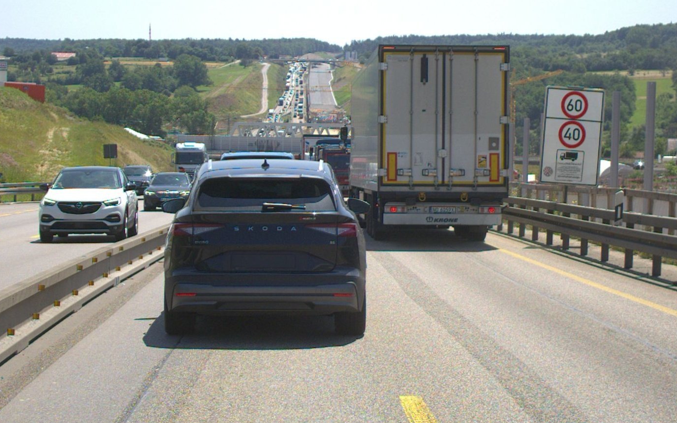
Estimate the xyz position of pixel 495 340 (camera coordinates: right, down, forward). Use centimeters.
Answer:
(142, 115, 1520)

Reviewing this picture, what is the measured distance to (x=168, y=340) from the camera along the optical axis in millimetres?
14843

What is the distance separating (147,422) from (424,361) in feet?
12.7

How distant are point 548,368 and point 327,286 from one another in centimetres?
207

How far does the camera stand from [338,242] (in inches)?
555

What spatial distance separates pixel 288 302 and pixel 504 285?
8708 millimetres

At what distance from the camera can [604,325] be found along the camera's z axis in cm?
1678

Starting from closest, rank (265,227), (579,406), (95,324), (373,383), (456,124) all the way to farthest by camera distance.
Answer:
1. (579,406)
2. (373,383)
3. (265,227)
4. (95,324)
5. (456,124)

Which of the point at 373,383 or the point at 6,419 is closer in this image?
the point at 6,419

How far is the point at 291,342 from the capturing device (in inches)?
582

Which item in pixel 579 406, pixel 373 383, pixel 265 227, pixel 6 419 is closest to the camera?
pixel 6 419

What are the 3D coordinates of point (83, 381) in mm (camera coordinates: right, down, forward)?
(-1818, 1203, 11952)

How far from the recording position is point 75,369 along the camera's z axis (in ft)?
41.5

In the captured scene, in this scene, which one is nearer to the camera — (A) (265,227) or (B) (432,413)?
(B) (432,413)

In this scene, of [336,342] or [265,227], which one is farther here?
[336,342]

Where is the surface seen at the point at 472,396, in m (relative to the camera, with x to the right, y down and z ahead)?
(0.91, 1.25, 11.39)

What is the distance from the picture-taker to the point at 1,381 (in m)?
11.8

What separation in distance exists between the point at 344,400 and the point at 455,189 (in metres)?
22.0

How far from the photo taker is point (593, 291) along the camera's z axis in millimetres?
21423

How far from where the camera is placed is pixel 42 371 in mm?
12554

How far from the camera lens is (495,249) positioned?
31815 mm

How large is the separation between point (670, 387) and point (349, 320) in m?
3.76

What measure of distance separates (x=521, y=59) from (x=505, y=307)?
14355mm
